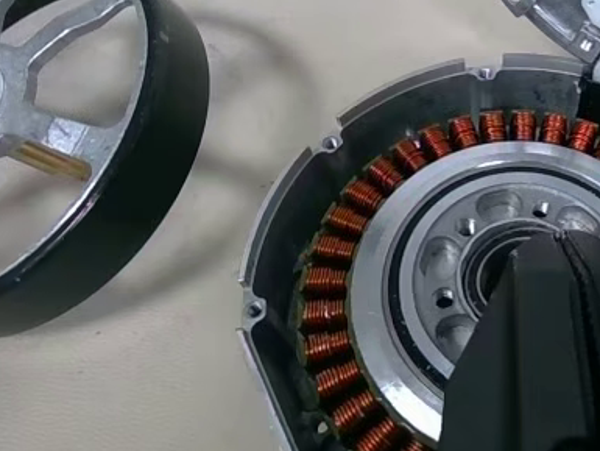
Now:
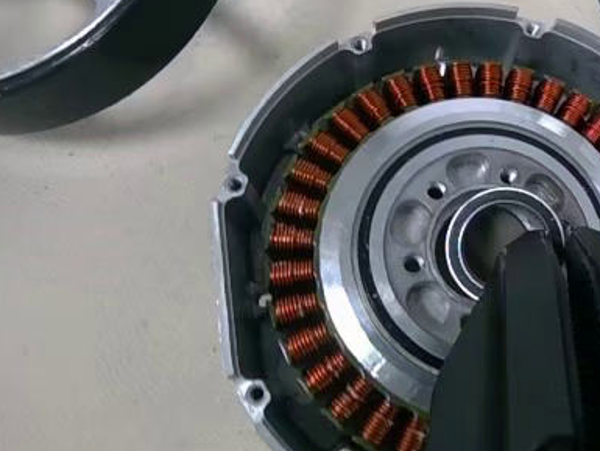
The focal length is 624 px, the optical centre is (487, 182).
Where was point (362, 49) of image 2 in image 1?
[334, 146]
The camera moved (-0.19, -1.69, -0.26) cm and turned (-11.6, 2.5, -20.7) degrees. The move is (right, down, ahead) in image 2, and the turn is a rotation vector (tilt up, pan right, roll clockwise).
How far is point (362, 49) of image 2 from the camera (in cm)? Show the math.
In image 1: (334, 146)
Lens distortion: small
With the camera's turn undone = (334, 146) rotated by (11.6, -2.5, 20.7) degrees = (346, -43)
Disparity in y = -43 − 49 = -92 px
Pixels from centre = -43 − 182 = -225 px
Depth = (focal length × move down − pixels from centre × move ahead) / disparity = (624 × (-1.69) − (-225) × (-0.26)) / (-92) = (-1054.56 − 58.5) / (-92) = -1113.06 / (-92) = 12.1 cm
